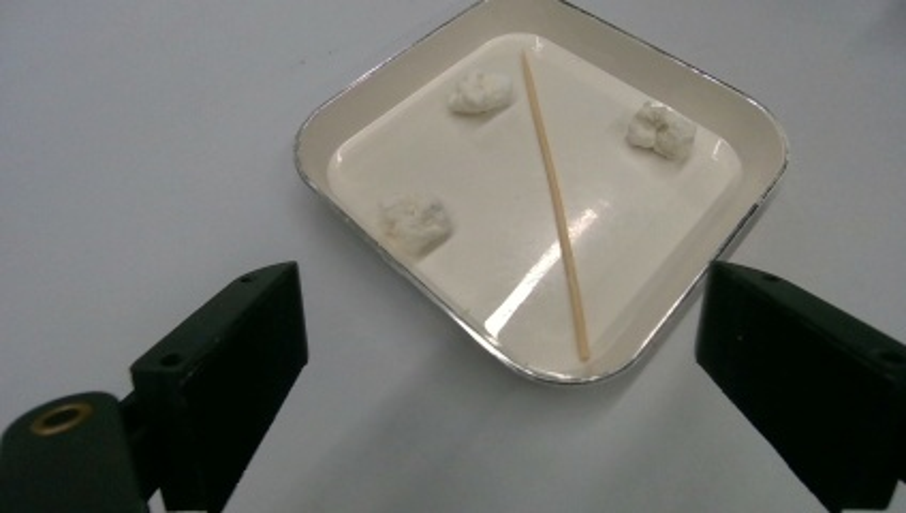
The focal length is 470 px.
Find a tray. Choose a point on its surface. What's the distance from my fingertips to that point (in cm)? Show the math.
Where the fingertips would meet: pixel (492, 287), depth ≈ 11.4 cm
Tray: pixel (659, 210), depth ≈ 18.0 cm
Ahead = object depth - fingertip depth = 18.0 - 11.4 = 6.6 cm
Right of the fingertips ≈ 7.0 cm
Down from the fingertips ≈ -2.5 cm
Straight-line distance = √(ahead² + right² + down²) = √(6.6² + 7.0² + (-2.5)²) = 9.9 cm
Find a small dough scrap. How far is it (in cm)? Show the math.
Location: (481, 92)
Edge pixels: (455, 89), (510, 95)
Apparent size = √((510 - 455)² + (95 - 89)²) = 55 px
Real size ≈ 2.4 cm
Depth = focal length · real size / apparent size = 470 · 2.4 / 55 = 20.5 cm
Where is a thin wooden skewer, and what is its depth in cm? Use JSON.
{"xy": [567, 255], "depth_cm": 17.0}
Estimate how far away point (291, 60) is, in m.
0.23
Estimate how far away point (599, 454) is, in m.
0.14
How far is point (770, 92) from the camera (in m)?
0.21
